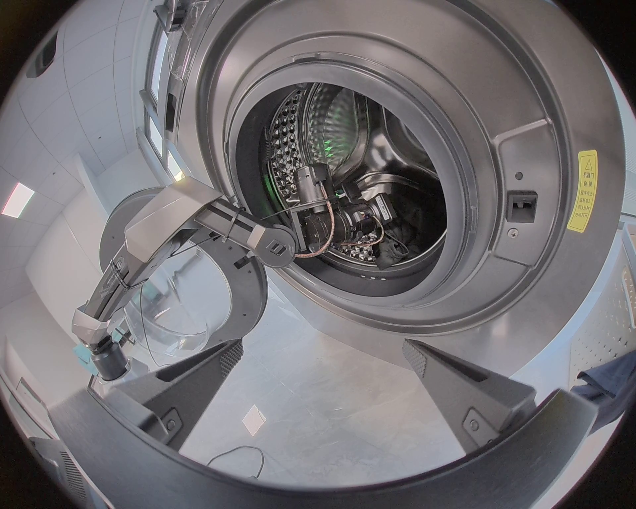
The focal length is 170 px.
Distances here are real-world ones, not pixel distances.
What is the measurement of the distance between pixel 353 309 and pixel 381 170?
0.328m

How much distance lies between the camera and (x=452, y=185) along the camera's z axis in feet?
0.298

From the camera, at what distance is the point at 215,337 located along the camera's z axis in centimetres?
38.3

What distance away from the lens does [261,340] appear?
72.6 cm

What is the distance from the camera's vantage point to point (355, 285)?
305 mm

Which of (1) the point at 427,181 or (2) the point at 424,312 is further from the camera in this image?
(1) the point at 427,181

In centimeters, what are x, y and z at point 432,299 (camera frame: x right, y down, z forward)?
(13.0, 5.3, 17.3)

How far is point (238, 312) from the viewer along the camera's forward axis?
1.285 feet

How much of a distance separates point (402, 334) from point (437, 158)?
26.8 centimetres

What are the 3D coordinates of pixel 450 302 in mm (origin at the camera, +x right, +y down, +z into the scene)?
(146, 54, 160)

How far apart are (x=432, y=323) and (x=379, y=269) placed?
0.423 feet

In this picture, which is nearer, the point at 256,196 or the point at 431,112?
the point at 431,112

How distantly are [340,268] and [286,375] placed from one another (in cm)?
48.4

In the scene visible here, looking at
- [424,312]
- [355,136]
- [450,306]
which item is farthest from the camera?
[355,136]

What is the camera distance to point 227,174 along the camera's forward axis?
0.239 meters

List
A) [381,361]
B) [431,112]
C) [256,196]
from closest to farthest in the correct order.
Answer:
[431,112]
[256,196]
[381,361]

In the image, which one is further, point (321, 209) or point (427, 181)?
point (427, 181)

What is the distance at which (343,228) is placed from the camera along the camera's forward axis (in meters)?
0.227

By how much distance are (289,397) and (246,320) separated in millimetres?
327

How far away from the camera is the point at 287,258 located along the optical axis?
215mm

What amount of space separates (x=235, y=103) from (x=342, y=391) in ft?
2.172

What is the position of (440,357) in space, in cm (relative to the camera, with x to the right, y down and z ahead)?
(5.6, 4.8, 6.1)

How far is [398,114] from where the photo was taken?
0.080m
